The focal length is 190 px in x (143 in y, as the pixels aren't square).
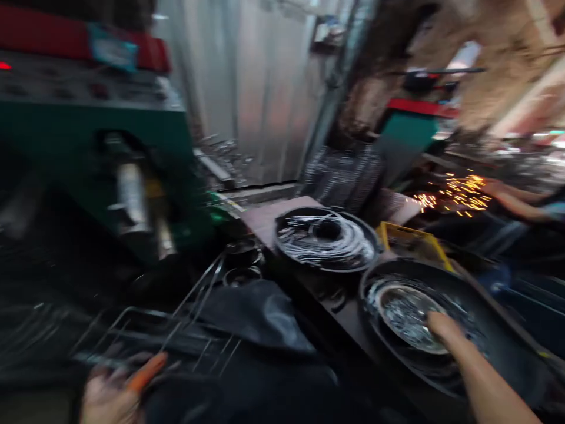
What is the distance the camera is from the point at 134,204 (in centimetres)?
33.9

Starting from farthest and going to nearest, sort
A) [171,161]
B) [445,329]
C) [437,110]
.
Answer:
1. [437,110]
2. [171,161]
3. [445,329]

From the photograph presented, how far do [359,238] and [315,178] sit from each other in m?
0.799

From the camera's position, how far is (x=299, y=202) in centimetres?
94.9

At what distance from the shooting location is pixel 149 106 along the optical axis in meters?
0.450

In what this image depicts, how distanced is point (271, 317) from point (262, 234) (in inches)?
14.52

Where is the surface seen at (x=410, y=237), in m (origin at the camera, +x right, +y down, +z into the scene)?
(1.059, 0.284, 1.523)

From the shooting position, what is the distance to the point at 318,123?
143.2 centimetres

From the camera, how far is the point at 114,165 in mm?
442

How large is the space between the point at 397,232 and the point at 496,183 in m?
0.731

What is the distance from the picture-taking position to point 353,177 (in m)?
1.286

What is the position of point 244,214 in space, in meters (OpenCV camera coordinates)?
(-0.180, 0.015, 0.887)

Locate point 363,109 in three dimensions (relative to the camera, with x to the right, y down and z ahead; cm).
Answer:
(74.1, -124.3, 173.5)

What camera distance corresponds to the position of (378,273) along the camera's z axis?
0.624 metres

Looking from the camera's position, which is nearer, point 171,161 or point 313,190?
point 171,161

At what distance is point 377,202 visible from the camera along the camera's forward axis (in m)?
1.590

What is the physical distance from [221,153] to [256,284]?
636 mm

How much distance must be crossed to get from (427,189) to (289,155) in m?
1.310

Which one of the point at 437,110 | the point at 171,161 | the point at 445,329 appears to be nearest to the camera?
the point at 445,329

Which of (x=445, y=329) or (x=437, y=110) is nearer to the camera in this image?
(x=445, y=329)

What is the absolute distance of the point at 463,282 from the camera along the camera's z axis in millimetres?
589

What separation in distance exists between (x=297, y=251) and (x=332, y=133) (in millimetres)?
1455
